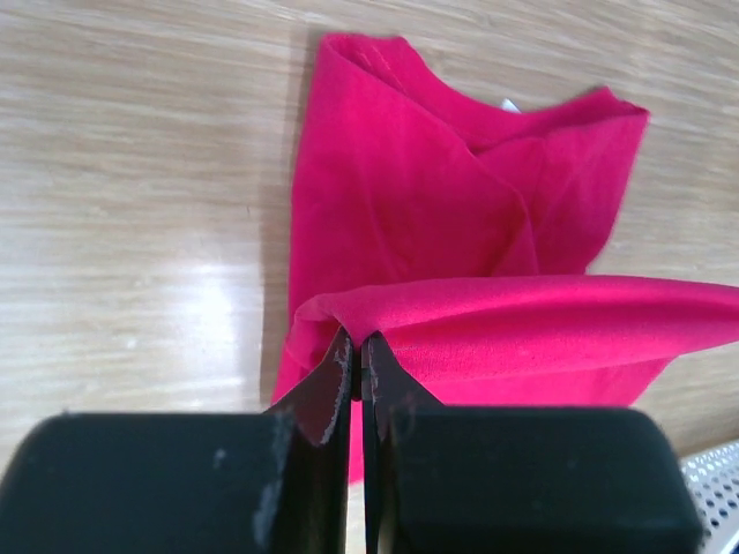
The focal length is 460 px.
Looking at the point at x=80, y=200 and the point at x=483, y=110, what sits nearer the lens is the point at x=80, y=200.
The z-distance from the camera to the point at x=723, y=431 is fifty centimetres.
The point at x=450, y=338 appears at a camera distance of seventeen centimetres.
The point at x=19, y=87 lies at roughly eighteen centimetres from the camera.
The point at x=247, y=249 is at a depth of twenty-four centimetres.
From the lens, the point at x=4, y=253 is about twenty centimetres away.
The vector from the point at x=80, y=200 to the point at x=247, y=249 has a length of eight centimetres.
